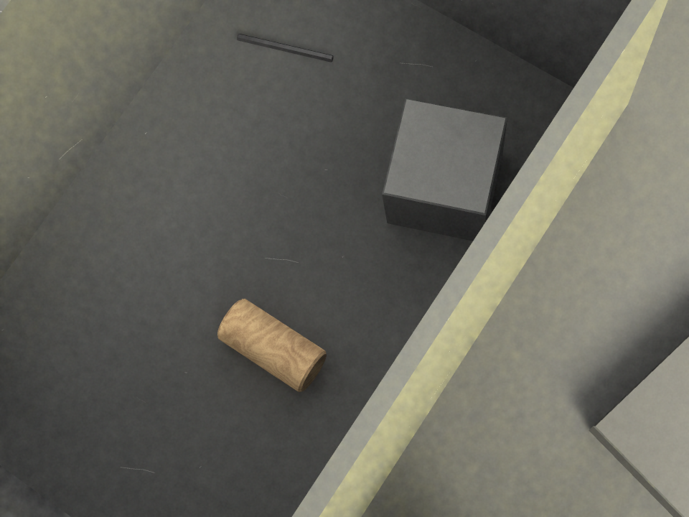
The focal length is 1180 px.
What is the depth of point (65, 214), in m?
0.696
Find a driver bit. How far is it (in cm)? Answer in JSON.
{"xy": [285, 47], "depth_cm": 70.7}
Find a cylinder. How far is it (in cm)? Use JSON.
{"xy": [271, 345], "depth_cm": 63.7}
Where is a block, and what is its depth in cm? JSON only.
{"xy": [443, 169], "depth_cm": 62.4}
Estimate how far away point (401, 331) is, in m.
0.660
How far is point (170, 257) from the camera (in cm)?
68.3
